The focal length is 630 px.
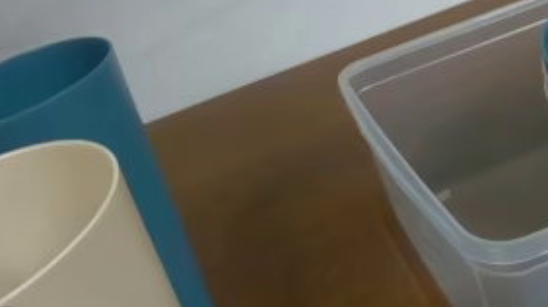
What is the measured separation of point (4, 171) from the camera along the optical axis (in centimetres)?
24.0

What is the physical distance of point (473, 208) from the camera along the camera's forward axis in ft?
1.245

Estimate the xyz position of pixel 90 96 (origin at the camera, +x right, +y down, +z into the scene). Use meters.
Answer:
(-0.082, -0.026, 0.293)

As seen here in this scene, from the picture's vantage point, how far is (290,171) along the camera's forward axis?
0.489m

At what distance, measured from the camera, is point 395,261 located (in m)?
0.369

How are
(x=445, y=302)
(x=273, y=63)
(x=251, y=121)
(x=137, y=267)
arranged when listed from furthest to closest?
(x=273, y=63) → (x=251, y=121) → (x=445, y=302) → (x=137, y=267)

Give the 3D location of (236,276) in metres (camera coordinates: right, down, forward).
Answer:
(-0.023, 0.077, 0.406)

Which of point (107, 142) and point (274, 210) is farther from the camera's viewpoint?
point (274, 210)

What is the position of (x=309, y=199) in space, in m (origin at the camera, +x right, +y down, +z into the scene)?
(0.027, 0.032, 0.451)

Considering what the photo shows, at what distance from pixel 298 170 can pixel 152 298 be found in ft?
0.968

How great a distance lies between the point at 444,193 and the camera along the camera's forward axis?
1.313ft

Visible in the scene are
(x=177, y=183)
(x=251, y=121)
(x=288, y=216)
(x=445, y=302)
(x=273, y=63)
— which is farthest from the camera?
(x=273, y=63)

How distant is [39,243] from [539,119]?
0.987ft

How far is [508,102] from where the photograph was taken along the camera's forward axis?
0.382 metres

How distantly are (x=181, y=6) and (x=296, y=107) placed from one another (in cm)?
15.3

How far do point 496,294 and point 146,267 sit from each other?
0.128m

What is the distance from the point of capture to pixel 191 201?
1.643ft

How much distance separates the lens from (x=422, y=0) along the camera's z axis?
0.659 meters

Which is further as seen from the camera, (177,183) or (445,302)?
(177,183)

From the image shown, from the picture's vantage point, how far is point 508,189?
384 mm

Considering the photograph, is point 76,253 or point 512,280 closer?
point 76,253

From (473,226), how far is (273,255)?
0.420 feet

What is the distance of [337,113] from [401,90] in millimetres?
180
